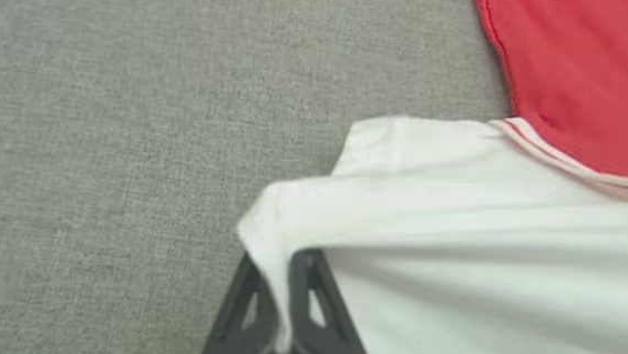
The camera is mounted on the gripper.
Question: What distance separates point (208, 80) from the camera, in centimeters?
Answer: About 20.9 cm from the camera.

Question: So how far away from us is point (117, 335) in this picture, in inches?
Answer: Its depth is about 5.8 in.

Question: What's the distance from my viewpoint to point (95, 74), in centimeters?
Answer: Roughly 19.9 cm from the viewpoint.

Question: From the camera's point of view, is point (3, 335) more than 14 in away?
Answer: No

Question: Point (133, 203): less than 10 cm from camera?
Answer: No

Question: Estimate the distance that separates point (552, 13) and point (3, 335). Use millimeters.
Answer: 270 mm

